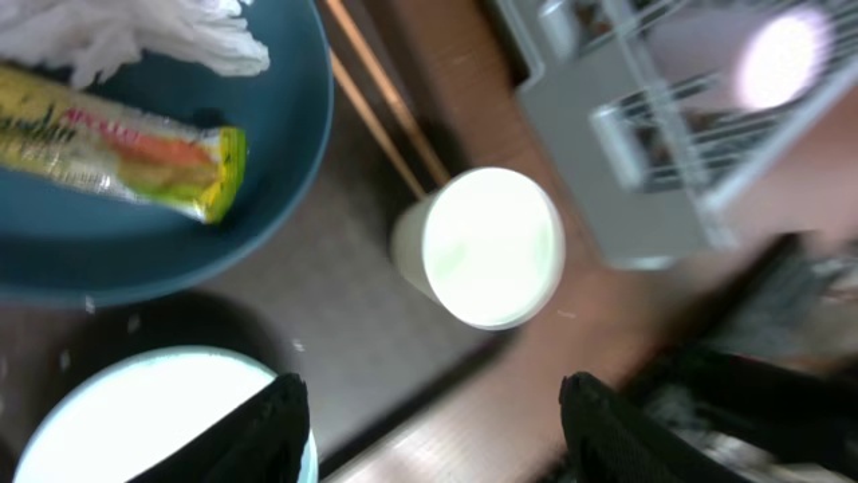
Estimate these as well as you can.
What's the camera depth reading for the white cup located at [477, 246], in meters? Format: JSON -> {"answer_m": 0.210}
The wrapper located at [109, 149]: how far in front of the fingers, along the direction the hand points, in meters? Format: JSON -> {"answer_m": 0.137}
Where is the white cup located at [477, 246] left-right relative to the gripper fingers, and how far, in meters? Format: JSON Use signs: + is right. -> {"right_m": 0.023}
